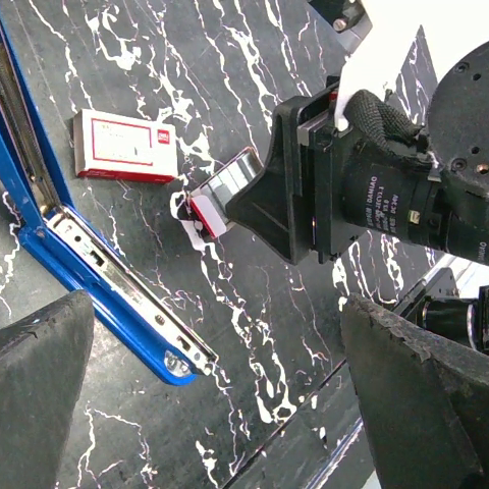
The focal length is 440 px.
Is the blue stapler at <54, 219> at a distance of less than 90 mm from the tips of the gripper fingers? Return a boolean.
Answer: False
